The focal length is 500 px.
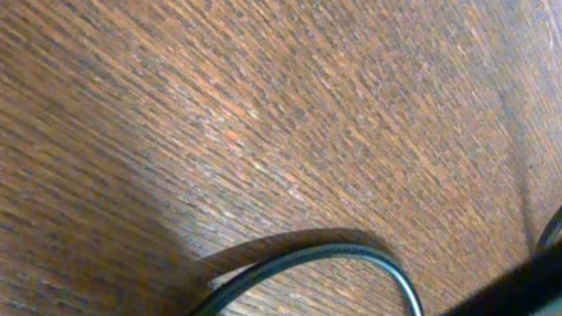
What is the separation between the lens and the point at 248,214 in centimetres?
9.4

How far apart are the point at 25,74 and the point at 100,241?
0.028 meters

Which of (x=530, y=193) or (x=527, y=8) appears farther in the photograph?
(x=530, y=193)

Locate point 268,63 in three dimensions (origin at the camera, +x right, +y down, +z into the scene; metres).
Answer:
(-0.003, -0.017, 0.088)

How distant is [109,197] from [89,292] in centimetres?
1.6

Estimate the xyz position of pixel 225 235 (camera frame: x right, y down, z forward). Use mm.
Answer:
(-11, 15, 92)

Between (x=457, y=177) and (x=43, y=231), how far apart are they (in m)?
0.102

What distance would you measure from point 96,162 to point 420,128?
0.075m

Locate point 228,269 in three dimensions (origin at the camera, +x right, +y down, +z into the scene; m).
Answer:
(-0.010, 0.021, 0.094)

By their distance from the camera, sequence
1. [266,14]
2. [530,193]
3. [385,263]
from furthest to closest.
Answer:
[530,193]
[385,263]
[266,14]

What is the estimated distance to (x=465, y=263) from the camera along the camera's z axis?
0.481 feet

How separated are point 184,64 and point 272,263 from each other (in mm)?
44

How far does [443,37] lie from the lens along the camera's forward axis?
4.56 inches

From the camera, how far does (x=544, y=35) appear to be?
0.461 ft

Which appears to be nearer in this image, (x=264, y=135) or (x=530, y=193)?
(x=264, y=135)

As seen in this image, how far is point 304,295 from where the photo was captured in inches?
4.28

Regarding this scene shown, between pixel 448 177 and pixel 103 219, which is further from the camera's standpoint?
pixel 448 177

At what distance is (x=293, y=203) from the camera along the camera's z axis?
0.329 ft

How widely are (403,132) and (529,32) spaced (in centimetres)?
4.9

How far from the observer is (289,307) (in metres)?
0.107

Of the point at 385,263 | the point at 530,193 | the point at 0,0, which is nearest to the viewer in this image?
the point at 0,0

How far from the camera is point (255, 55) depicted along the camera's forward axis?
0.284ft

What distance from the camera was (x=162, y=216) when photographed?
0.083 m
